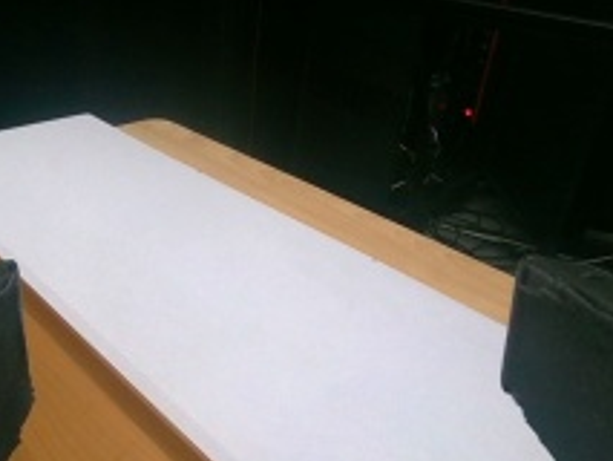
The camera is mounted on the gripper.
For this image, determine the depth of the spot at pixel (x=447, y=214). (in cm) roughly 221.9 cm
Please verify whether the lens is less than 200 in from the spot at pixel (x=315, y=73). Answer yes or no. yes
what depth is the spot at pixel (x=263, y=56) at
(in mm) roughly 1625 mm
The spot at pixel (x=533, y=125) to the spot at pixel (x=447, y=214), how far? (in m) roughly 0.413 m
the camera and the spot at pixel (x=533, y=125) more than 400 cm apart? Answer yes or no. no
